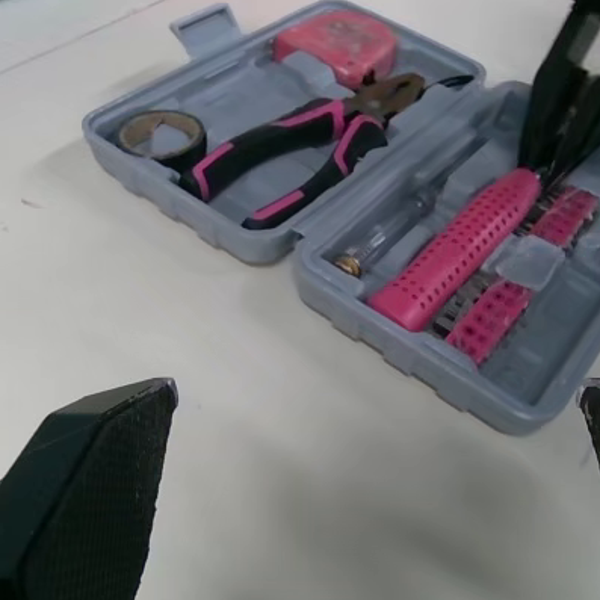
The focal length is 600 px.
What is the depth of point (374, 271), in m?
0.251
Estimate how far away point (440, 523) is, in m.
0.202
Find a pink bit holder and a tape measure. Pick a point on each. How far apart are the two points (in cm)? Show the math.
Pink bit holder: pixel (513, 290), depth: about 24.4 cm
Tape measure: pixel (331, 40), depth: about 34.1 cm
Gap in the image plane: about 17.2 cm
Depth gap = 34.1 - 24.4 = 9.7 cm
Distance = sqrt(gap in the image plane^2 + depth gap^2) = sqrt(17.2^2 + 9.7^2) = 19.7 cm
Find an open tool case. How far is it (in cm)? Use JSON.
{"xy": [446, 393], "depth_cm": 22.4}
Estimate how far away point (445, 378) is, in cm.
21.8
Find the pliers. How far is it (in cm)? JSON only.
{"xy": [277, 141], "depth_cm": 29.1}
